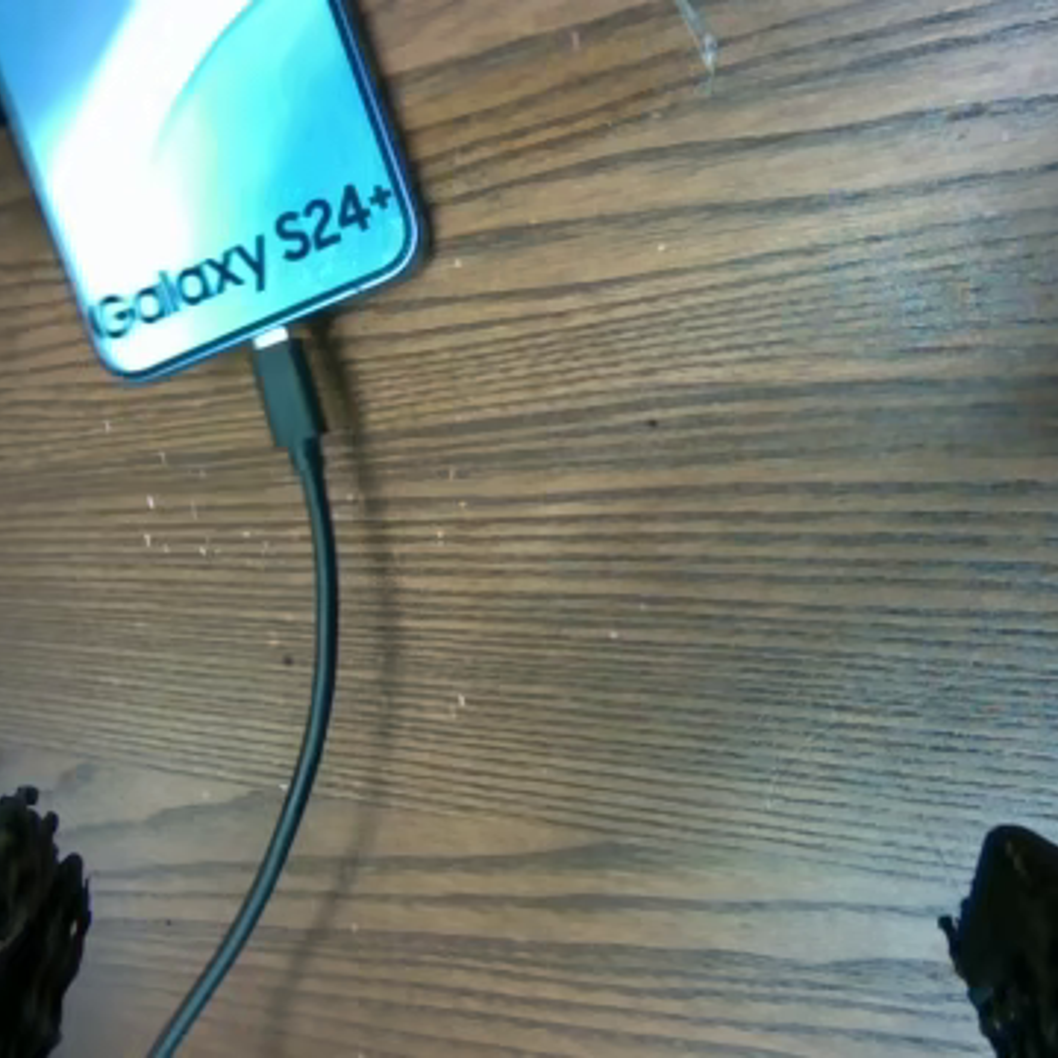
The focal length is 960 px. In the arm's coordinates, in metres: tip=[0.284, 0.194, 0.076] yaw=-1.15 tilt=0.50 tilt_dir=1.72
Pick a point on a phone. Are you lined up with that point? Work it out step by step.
Phone: pixel (204, 136)
Where the gripper would land: (767, 596)
Gap right in the image ≈ -0.115 m
Gap up in the image ≈ 0.079 m
Image right, in the arm's axes = (cos(yaw), sin(yaw)) = (cos(-1.15), sin(-1.15)) = (0.408, -0.913)
Image up, in the arm's axes = (-sin(yaw), cos(yaw)) = (0.913, 0.408)
Move = gap right × image right + gap up × image up = -0.115 × (0.408, -0.913) + 0.079 × (0.913, 0.408) = (0.025, 0.137) m
Goal = tip + move = (0.284, 0.194) + (0.025, 0.137) = (0.309, 0.331) m
Distance to move = √(0.025² + 0.137²) = 0.139 m
Lined up (within 0.02 m)? 0.139 ≥ 0.02, so no
